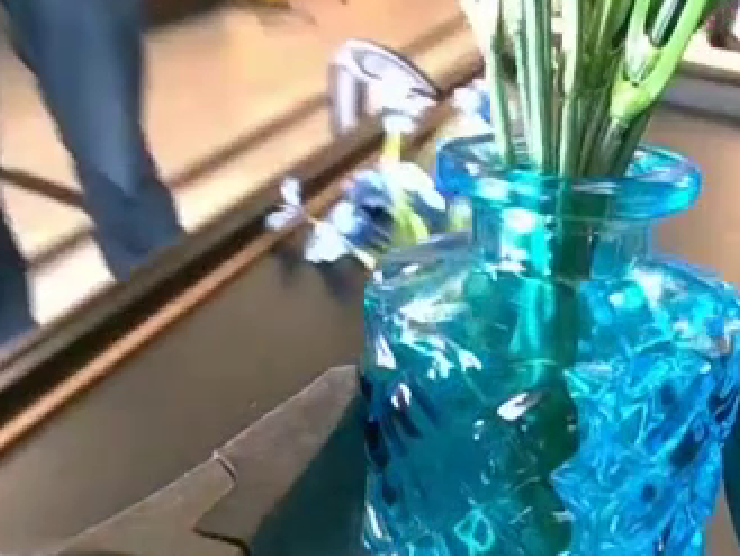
How far are the pincers' tips from the vase located at (x=538, y=476)?
=> ~2.6cm.
